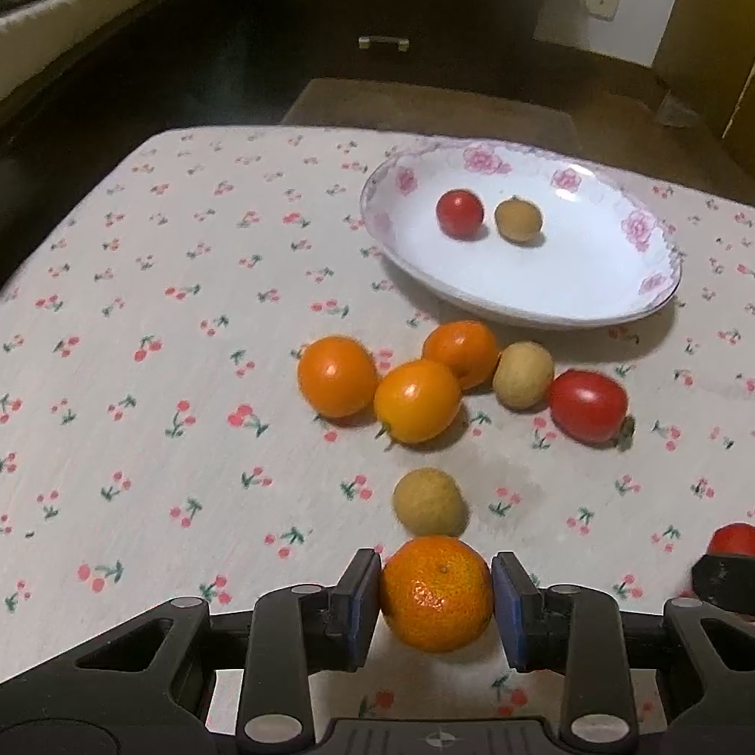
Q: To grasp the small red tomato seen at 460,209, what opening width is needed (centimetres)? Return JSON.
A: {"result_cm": 2.7}
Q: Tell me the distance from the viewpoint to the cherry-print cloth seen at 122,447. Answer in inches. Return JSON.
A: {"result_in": 8.3}
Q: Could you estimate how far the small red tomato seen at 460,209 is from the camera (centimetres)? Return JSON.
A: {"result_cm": 30.2}
